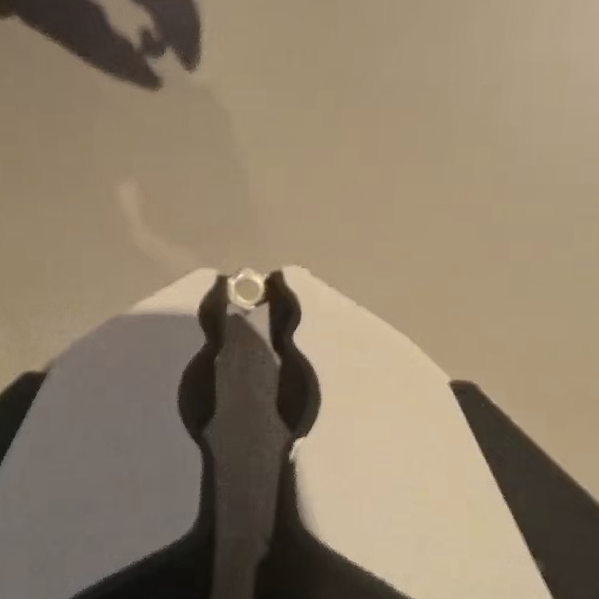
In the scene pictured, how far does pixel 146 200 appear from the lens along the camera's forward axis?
0.735ft

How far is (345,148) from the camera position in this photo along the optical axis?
0.798 ft

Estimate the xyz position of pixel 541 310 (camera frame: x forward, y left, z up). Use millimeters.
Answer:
(228, -85, -5)

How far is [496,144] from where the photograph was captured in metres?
0.252

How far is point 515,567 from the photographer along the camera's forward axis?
6.9 cm

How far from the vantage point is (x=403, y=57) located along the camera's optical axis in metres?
0.263

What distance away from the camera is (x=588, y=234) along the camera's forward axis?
9.56 inches

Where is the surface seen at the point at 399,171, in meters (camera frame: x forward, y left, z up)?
(0.242, -0.037, 0.048)

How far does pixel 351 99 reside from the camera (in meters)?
0.252

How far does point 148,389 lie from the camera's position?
90 mm

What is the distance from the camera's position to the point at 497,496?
0.078 meters
